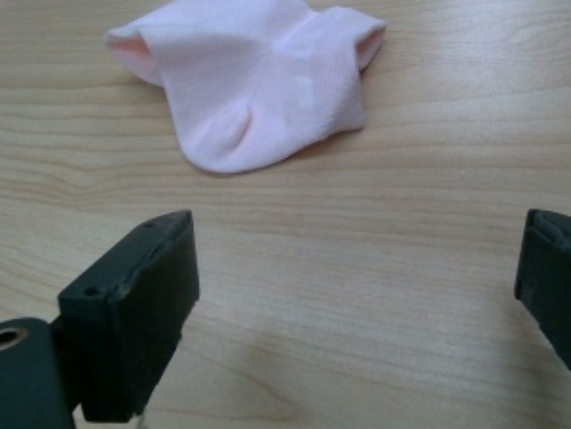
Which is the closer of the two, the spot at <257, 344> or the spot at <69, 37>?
The spot at <257, 344>

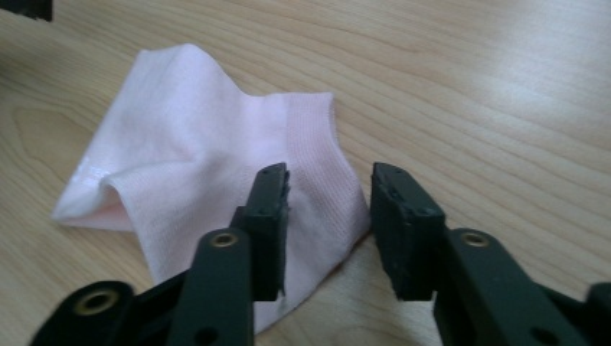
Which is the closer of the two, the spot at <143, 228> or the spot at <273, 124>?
The spot at <143, 228>

